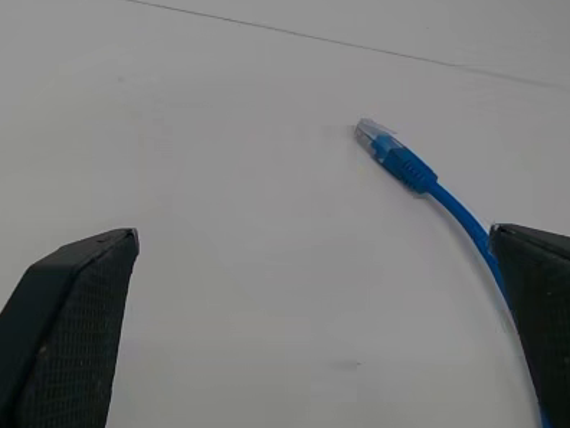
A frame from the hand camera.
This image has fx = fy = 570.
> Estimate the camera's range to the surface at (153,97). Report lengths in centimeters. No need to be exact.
That's 24 cm.
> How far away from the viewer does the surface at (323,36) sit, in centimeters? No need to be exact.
Around 31 cm.
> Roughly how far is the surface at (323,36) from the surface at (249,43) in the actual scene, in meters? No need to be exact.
Straight line: 0.05 m.
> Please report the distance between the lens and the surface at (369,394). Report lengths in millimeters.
I'd estimate 164 mm.
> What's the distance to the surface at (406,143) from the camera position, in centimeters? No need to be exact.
The surface at (406,143) sits about 26 cm away.
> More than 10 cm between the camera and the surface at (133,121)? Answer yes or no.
yes
